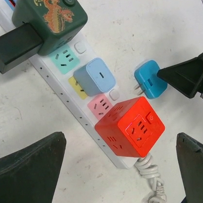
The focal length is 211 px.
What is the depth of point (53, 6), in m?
0.217
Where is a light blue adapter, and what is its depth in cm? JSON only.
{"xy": [95, 77], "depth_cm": 25.5}
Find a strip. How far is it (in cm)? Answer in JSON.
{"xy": [68, 97], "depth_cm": 28.1}
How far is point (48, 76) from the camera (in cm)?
27.5
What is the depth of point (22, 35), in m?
0.213
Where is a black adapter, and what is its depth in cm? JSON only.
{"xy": [11, 47], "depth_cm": 20.6}
